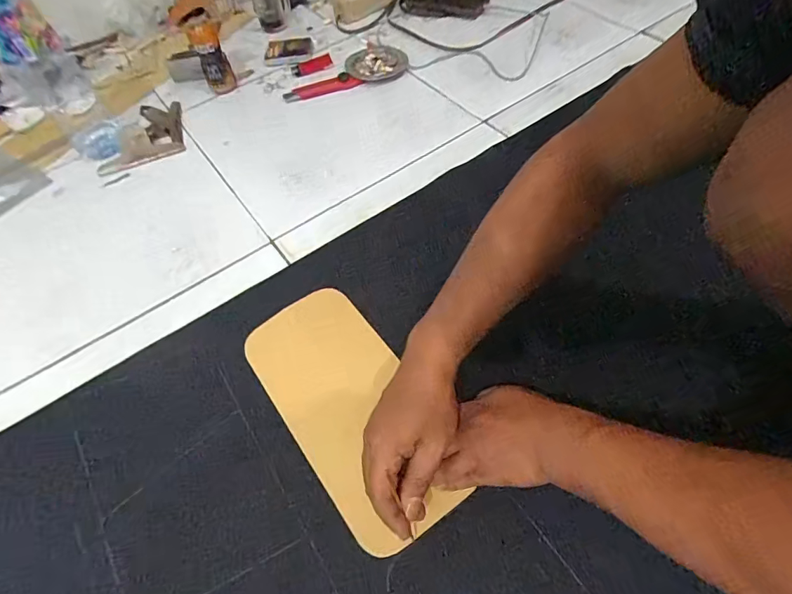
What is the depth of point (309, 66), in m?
0.873
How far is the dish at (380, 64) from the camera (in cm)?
86.9
